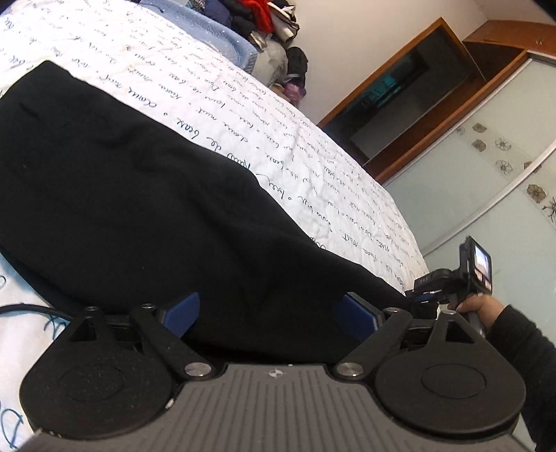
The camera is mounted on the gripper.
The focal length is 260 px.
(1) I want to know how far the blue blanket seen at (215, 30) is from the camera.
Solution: roughly 855 millimeters
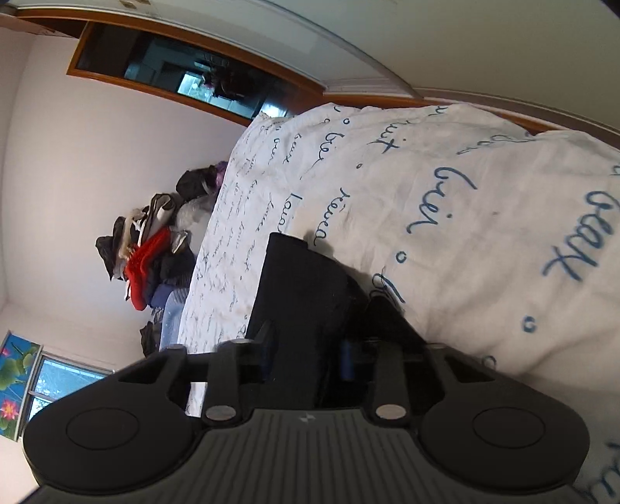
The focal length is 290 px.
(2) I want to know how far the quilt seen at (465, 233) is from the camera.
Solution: roughly 101 millimeters
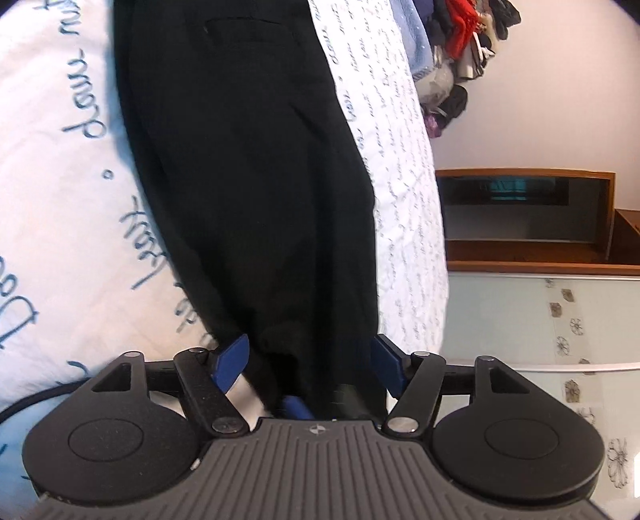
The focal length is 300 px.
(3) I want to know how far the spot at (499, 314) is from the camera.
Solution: roughly 1275 millimeters
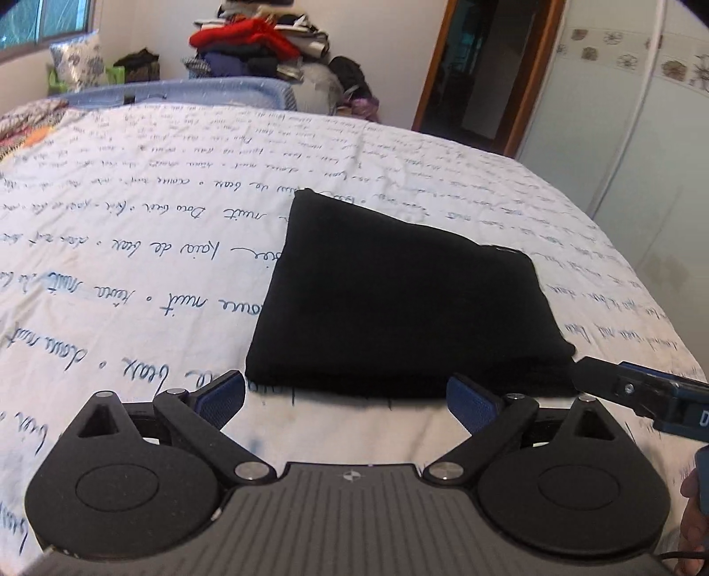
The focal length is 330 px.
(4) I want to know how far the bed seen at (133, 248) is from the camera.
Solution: roughly 261 millimeters
